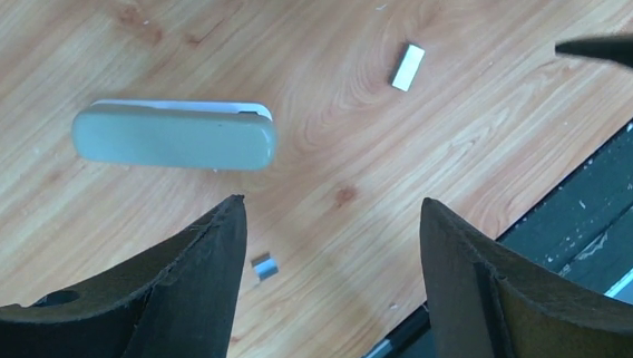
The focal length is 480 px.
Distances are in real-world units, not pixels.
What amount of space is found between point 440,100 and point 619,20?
151mm

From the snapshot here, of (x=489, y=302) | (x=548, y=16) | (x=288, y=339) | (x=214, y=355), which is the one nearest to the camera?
(x=489, y=302)

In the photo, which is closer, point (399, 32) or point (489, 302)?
point (489, 302)

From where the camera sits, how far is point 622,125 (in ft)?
1.206

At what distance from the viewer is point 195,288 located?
9.4 cm

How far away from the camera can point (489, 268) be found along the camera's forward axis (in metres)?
0.091

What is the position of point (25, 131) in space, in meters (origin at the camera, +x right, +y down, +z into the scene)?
(-0.166, -0.028, 0.278)

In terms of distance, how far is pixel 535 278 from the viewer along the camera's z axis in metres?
0.087

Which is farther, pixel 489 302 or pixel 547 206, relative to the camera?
pixel 547 206

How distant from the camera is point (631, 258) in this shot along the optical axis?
1.331 feet

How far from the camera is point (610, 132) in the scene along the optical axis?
0.367 meters

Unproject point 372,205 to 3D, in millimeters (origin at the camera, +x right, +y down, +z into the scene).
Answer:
(40, 19, 342)

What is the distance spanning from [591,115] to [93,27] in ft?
1.149

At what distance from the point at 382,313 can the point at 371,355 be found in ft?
0.121

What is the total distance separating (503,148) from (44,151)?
0.304 metres

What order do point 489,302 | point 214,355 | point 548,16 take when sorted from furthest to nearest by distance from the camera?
point 548,16, point 214,355, point 489,302

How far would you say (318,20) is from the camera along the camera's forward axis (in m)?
0.292

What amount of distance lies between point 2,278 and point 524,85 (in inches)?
14.39

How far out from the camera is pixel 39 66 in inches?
10.56

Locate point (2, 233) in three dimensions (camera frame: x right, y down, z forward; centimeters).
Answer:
(-18.6, 3.2, 29.4)

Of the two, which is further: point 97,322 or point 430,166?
point 430,166

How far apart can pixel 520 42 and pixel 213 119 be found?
22.1cm

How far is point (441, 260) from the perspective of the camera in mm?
119
